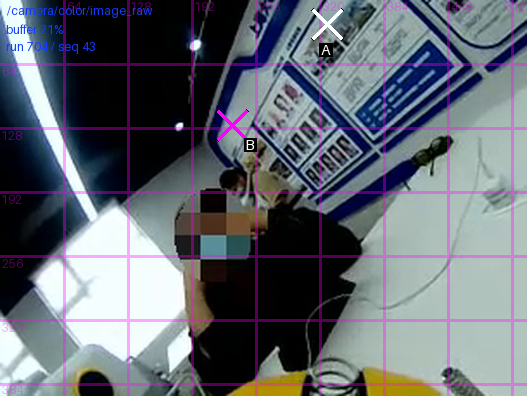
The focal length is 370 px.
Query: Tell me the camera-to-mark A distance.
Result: 2.51 metres
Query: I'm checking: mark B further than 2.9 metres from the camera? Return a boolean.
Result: True
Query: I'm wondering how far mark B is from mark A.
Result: 2.12 metres
